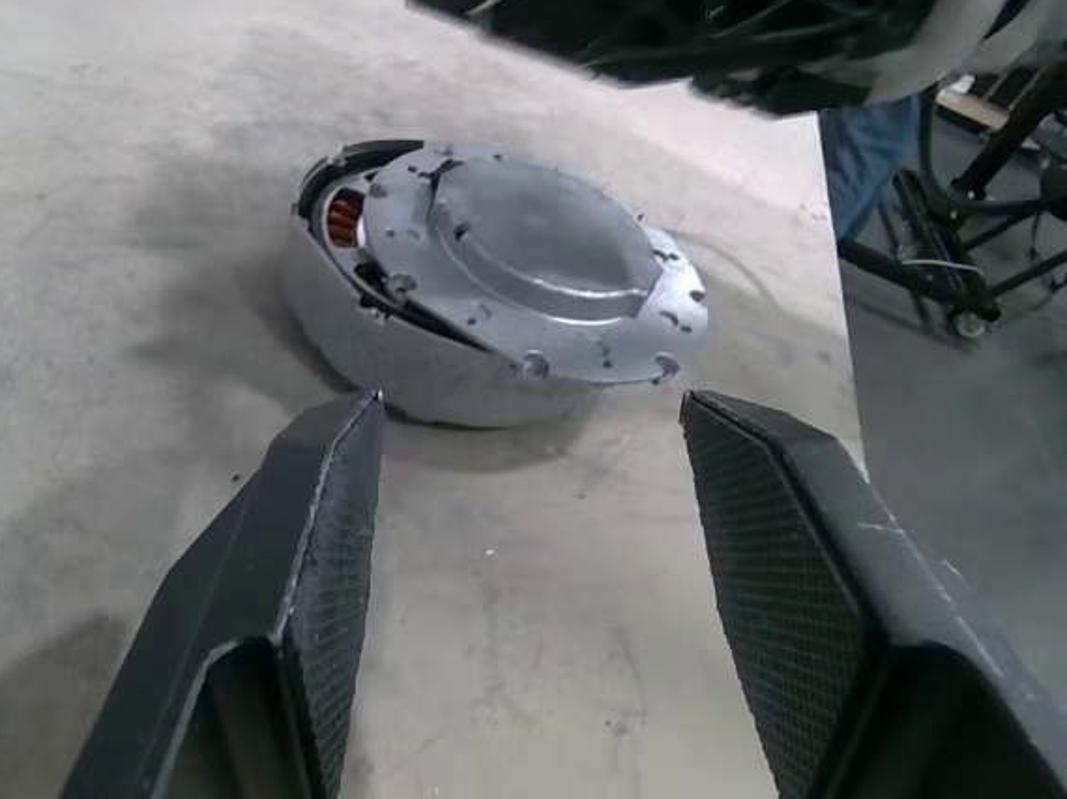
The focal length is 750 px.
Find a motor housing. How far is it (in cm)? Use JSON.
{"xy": [410, 341], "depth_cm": 15.0}
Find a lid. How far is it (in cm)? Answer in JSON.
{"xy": [536, 268], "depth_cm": 16.1}
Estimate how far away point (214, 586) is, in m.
0.06
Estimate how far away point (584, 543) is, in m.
0.16
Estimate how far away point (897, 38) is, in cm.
14.8
